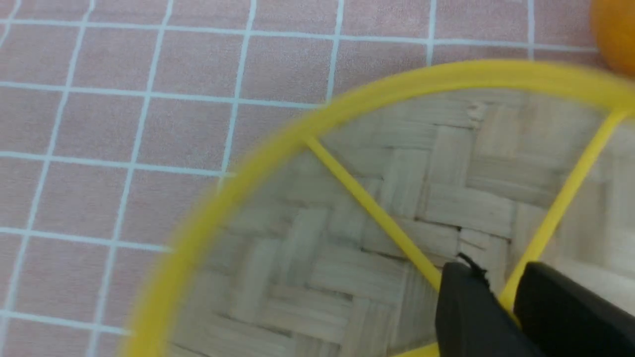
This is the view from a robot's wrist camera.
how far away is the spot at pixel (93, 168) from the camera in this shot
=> Somewhere near 0.250 m.
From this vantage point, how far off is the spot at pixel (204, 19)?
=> 0.270 m from the camera.
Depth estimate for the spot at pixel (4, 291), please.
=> It's about 0.238 m away.
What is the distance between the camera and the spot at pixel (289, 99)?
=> Looks like 0.246 m.
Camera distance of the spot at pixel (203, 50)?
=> About 0.264 m.
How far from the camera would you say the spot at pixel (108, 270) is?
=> Somewhere near 0.233 m.
